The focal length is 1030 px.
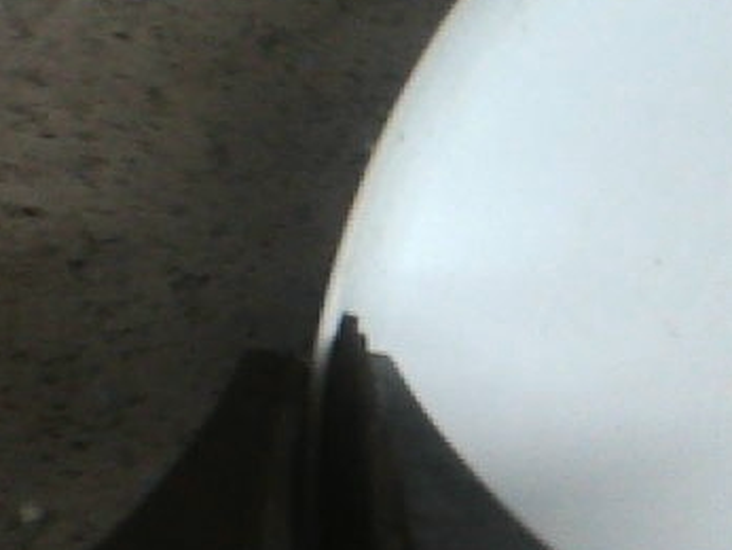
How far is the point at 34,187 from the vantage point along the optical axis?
0.558ft

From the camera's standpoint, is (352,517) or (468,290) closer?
(352,517)

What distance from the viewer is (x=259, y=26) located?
0.634 feet

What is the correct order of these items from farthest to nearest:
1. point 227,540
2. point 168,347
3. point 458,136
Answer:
point 168,347
point 458,136
point 227,540

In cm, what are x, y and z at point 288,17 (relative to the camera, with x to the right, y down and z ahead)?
(-1.5, -5.0, 19.6)

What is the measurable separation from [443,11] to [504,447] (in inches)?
3.75

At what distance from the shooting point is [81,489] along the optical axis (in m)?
0.171

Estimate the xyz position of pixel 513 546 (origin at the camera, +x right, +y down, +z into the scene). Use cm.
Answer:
(1.1, 2.0, 7.9)

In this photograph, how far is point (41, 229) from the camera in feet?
0.558

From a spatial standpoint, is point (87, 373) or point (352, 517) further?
point (87, 373)

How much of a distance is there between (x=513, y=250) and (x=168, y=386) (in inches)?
2.49

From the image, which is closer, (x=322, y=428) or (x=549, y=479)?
(x=322, y=428)

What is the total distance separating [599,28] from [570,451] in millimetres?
68

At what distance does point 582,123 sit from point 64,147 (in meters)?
0.086

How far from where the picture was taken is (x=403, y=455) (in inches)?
3.64

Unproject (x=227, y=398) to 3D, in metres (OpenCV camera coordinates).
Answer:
(-0.014, 0.012, 0.104)

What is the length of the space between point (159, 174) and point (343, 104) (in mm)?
41

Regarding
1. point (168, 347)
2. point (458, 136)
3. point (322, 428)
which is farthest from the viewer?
point (168, 347)

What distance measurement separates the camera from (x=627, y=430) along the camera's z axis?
0.176m

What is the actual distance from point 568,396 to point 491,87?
2.02 inches

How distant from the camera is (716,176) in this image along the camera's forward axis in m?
0.176

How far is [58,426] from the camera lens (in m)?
0.170

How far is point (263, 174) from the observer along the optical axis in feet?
0.627
